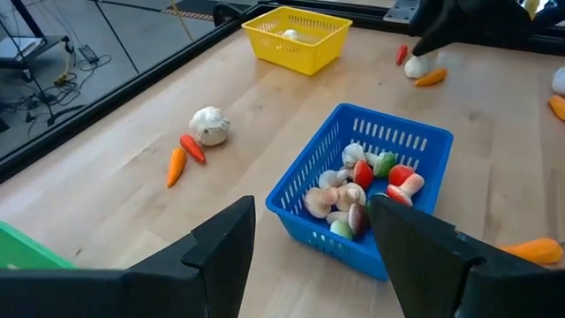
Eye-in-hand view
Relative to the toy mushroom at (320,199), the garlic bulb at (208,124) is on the left in the image.
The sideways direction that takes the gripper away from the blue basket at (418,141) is left.
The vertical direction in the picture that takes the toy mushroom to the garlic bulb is up.
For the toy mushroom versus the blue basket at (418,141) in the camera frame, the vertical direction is down.
